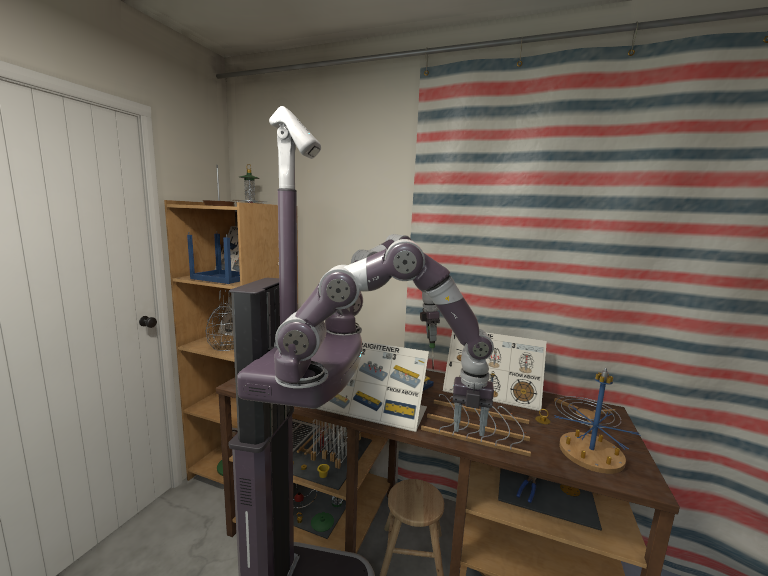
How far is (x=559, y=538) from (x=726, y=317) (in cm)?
107.5

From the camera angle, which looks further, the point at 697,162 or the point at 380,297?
the point at 380,297

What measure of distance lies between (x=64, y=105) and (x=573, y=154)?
6.741 ft

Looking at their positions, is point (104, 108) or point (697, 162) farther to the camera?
point (104, 108)

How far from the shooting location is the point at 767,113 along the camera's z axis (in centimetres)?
128.5

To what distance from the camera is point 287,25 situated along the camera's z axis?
169.2cm

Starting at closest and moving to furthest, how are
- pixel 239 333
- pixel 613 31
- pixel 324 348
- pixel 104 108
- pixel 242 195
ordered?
pixel 239 333
pixel 324 348
pixel 613 31
pixel 104 108
pixel 242 195

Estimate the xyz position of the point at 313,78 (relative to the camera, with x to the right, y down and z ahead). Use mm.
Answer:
(-377, -1121, 1912)

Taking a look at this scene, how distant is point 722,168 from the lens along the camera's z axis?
4.452 feet

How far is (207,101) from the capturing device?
200.4 centimetres

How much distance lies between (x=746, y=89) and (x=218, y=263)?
2432mm

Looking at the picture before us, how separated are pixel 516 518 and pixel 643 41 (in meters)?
1.875

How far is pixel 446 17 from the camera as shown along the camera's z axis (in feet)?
5.153

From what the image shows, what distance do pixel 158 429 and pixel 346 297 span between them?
5.802ft

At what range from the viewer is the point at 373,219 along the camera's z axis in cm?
193.3

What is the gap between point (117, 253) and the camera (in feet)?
5.379

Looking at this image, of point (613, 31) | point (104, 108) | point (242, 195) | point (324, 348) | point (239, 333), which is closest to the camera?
point (239, 333)

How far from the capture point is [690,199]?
140.3 centimetres

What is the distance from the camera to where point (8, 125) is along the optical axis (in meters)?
1.252

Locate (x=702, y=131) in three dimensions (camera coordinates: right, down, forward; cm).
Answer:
(119.9, -58.9, 134.5)

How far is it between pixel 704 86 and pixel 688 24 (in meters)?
0.261

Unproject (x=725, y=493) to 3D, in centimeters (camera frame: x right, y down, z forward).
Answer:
(146.1, 87.9, 152.8)
